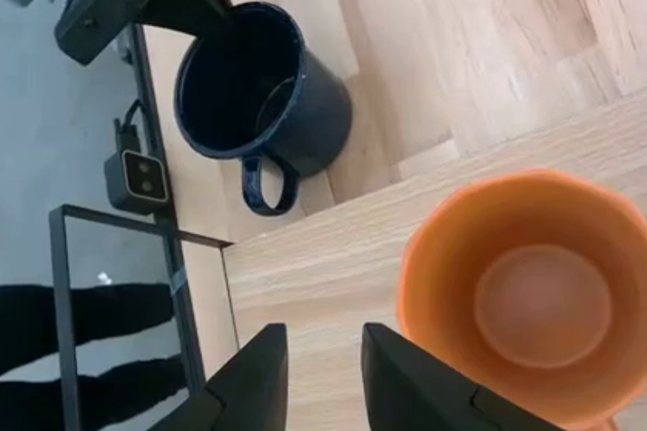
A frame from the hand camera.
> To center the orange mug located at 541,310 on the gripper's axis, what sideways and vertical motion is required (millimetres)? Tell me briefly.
Go 113 mm right and 53 mm down.
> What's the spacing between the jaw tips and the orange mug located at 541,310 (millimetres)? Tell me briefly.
That's about 174 mm.
